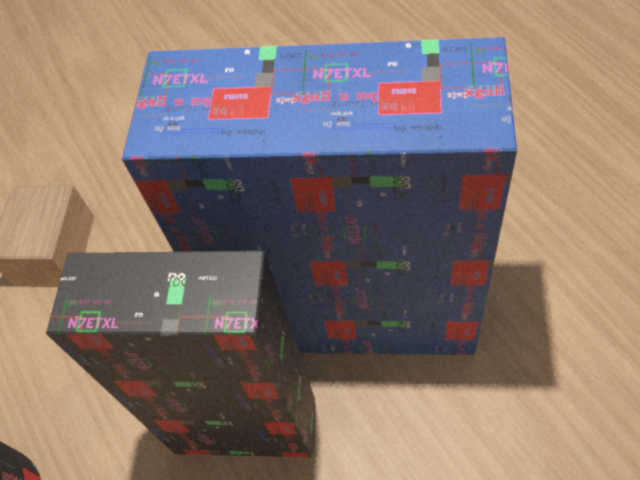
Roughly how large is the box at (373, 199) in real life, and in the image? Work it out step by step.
Actual span ≈ 15.4 cm
Endpoints: (149, 209), (507, 194)
Span in the image = √((507 − 149)² + (209 − 194)²) = 358 px
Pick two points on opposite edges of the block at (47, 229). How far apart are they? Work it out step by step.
Actual span ≈ 6.8 cm
Endpoints: (47, 186), (47, 285)
Span in the image = 285 − 186 = 99 px
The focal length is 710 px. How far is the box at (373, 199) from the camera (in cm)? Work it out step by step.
Depth = focal length × actual span ÷ span in the image = 710 × 15.4 ÷ 358 = 30.5 cm
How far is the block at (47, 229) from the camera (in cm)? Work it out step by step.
Depth = focal length × actual span ÷ span in the image = 710 × 6.8 ÷ 99 = 48.8 cm
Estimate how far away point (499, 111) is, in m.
0.277
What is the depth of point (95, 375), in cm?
31.3
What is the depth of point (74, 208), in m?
0.494
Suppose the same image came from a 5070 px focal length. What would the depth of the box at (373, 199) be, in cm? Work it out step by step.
Depth = focal length × actual span ÷ span in the image = 5070 × 15.4 ÷ 358 = 218.1 cm
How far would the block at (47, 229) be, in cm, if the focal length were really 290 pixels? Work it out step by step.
Depth = focal length × actual span ÷ span in the image = 290 × 6.8 ÷ 99 = 19.9 cm
